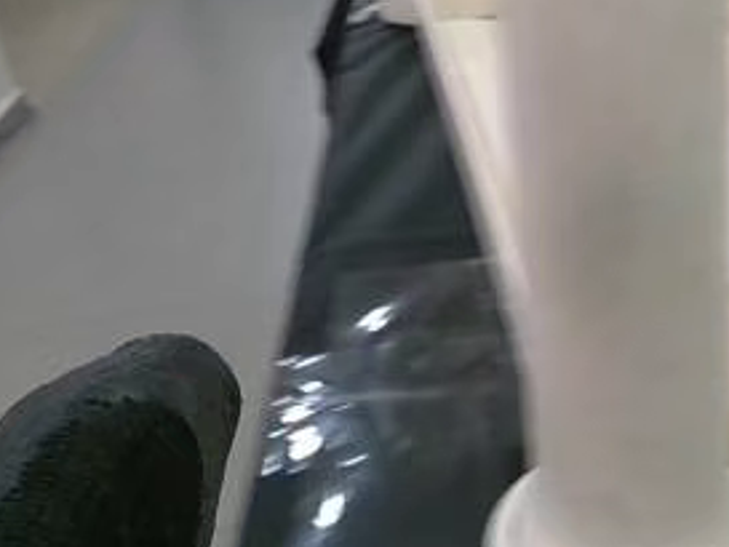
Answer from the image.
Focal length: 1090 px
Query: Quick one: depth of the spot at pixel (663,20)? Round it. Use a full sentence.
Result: Along the camera's viewing axis, the spot at pixel (663,20) is 16 cm out.
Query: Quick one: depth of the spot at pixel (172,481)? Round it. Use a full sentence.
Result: Along the camera's viewing axis, the spot at pixel (172,481) is 9 cm out.
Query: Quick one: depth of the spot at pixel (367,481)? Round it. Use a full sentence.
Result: Along the camera's viewing axis, the spot at pixel (367,481) is 32 cm out.
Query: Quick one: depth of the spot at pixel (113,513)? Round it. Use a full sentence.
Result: Along the camera's viewing axis, the spot at pixel (113,513) is 8 cm out.
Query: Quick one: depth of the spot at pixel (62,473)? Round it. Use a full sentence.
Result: Along the camera's viewing axis, the spot at pixel (62,473) is 8 cm out.
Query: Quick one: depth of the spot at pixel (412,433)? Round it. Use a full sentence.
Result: Along the camera's viewing axis, the spot at pixel (412,433) is 33 cm out.
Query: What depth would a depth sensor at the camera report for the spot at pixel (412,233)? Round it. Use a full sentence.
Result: Seen from the camera, the spot at pixel (412,233) lies at a depth of 44 cm.
